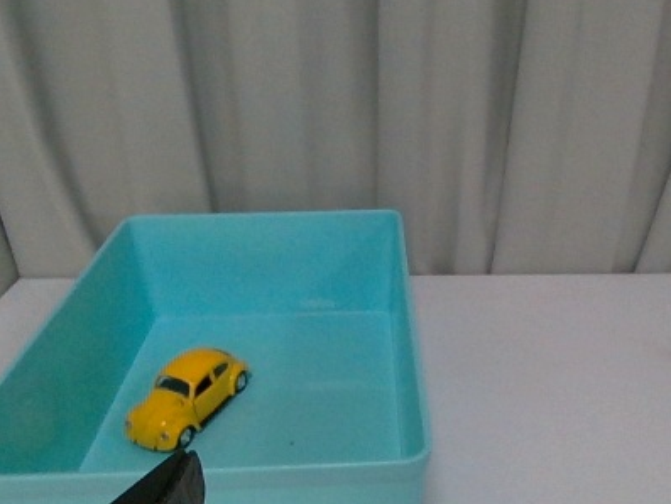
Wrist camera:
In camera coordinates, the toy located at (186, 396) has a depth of 46 centimetres.
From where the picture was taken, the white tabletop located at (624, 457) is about 44 centimetres away.
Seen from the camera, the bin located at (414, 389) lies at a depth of 37 centimetres.
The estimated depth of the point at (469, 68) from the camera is 57 centimetres.
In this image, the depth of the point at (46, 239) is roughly 66 centimetres.
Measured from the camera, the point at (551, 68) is 56 centimetres away.
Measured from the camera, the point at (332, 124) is 60 centimetres away.
